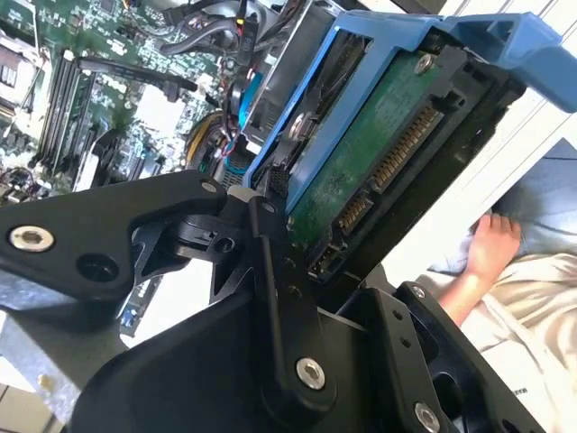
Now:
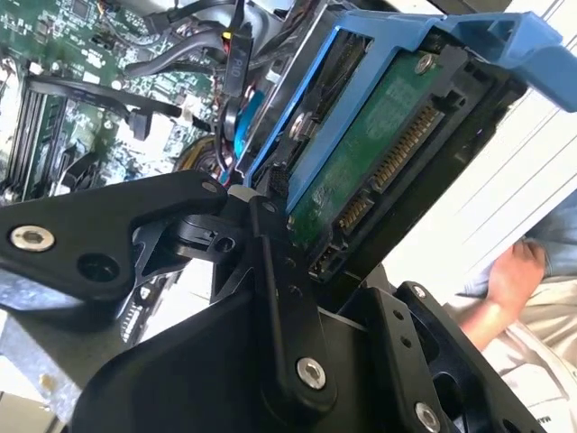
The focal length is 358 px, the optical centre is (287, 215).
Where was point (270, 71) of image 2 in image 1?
[269, 55]
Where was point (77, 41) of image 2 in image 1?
[103, 32]
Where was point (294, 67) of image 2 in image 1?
[286, 53]
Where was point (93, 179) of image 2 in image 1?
[114, 153]
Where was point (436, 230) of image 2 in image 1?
hidden
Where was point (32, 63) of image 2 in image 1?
[66, 50]
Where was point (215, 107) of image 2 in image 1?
[221, 89]
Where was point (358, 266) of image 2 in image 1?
on the gripper
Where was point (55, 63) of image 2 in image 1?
[84, 51]
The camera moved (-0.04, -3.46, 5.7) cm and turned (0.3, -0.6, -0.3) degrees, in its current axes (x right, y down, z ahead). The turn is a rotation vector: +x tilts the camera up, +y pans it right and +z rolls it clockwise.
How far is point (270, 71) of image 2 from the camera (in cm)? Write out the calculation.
Same point in image 1: (269, 55)
Lens distortion: small
With the camera's turn undone = (269, 55) rotated by (-0.3, 0.6, 0.3) degrees = (274, 57)
Disparity in y = 57 - 71 = -14 px
Pixels from centre = 57 - 215 = -158 px
Depth = (focal length × move down - pixels from centre × move ahead) / disparity = (358 × (-3.46) - (-158) × 5.7) / (-14) = (-1238.68 - (-900.6)) / (-14) = -338.08 / (-14) = 24.1 cm
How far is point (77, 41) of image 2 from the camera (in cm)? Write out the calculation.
Same point in image 1: (103, 32)
Lens distortion: small
With the camera's turn undone = (103, 32) rotated by (-0.3, 0.6, 0.3) degrees = (109, 34)
Disparity in x = 109 - 77 = 32 px
Pixels from centre = 109 - 287 = -178 px
Depth = (focal length × move right - pixels from centre × move ahead) / disparity = (358 × (-0.04) - (-178) × 5.7) / 32 = (-14.32 - (-1014.6)) / 32 = 1000.28 / 32 = 31.3 cm
